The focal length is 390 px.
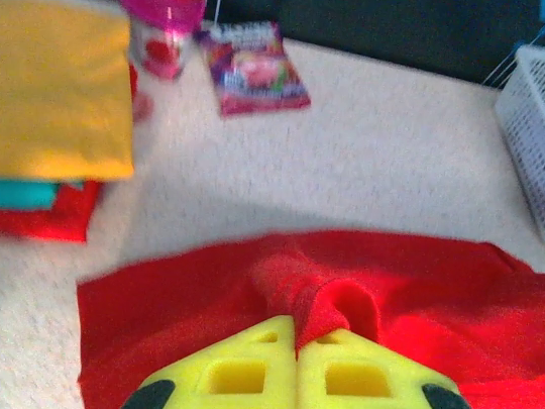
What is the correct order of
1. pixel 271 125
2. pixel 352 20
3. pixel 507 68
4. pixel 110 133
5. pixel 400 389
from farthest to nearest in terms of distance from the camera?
1. pixel 507 68
2. pixel 352 20
3. pixel 271 125
4. pixel 110 133
5. pixel 400 389

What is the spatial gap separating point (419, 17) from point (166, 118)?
415 mm

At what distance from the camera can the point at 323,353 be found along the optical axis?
7.2 centimetres

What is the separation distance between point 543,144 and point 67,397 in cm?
64.1

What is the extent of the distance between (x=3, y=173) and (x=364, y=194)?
15.21 inches

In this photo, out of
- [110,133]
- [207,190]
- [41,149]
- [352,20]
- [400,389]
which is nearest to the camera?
[400,389]

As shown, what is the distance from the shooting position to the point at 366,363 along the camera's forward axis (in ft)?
0.228

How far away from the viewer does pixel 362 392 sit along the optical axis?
0.234 feet

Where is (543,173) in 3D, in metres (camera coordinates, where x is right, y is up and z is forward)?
(0.389, 0.045, 0.540)

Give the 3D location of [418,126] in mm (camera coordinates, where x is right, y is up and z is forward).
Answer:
(228, 122, 601)

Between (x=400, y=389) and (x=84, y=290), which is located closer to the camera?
(x=400, y=389)

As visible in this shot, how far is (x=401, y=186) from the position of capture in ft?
1.758

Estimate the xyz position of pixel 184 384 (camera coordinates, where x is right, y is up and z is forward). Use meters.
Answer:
(-0.014, -0.029, 0.064)

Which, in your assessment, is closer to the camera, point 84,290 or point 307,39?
point 84,290

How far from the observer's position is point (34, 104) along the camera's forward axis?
1.072 feet

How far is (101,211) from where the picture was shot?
1.347ft

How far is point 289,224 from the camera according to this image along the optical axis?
1.515 ft

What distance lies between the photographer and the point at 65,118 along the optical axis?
1.092 feet

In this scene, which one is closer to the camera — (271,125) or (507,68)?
(271,125)

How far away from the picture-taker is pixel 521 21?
0.596 metres

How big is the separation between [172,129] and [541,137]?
513 mm

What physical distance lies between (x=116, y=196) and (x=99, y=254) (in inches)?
2.60

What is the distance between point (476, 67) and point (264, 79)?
16.32 inches
